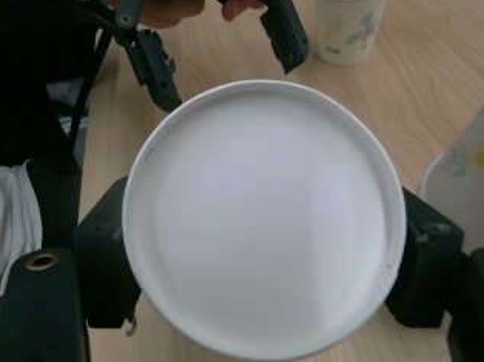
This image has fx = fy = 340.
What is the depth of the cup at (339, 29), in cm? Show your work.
Physical size ≈ 5.5 cm
Edges: (316, 29), (376, 29)
Size in pixels = 376 - 316 = 60 px
Distance = focal length × physical size / size in pixels = 340 × 5.5 / 60 = 31.2 cm
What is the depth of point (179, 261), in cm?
7.2
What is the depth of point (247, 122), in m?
0.075
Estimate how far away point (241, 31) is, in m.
0.417
